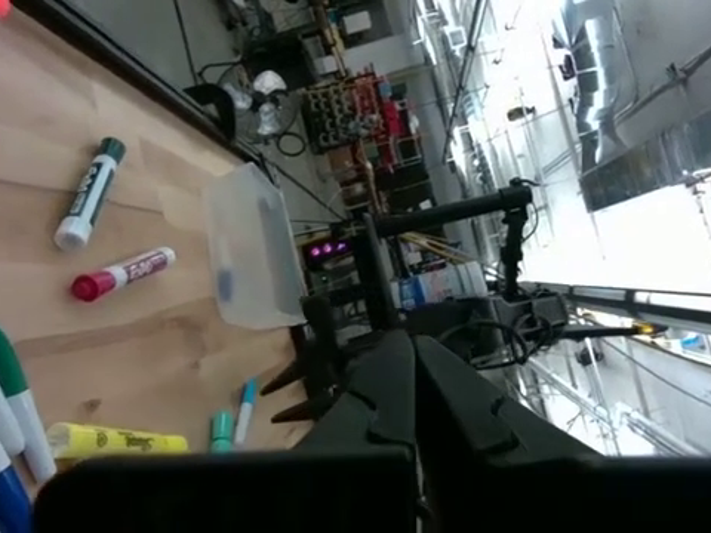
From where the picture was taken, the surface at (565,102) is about 426cm away.
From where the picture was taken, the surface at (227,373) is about 53cm away.
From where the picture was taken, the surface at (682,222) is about 338cm away.
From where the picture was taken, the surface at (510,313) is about 47cm away.
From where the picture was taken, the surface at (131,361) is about 37cm away.
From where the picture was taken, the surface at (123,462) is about 4cm away.
